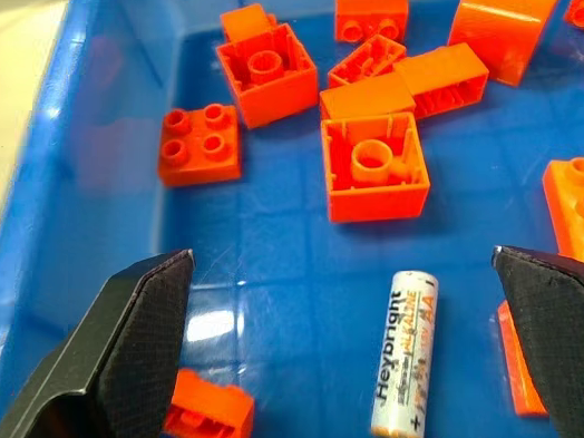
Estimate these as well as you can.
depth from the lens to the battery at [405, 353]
0.123 metres.
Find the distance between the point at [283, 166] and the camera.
0.174 metres.
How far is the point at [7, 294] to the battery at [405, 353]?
0.100 metres.
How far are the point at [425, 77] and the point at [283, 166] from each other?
0.065 metres.
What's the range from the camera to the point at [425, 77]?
0.174 metres.
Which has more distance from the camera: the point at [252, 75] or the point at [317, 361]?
The point at [252, 75].
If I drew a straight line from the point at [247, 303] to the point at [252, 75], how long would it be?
0.091 metres.
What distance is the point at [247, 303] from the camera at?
0.147 metres.
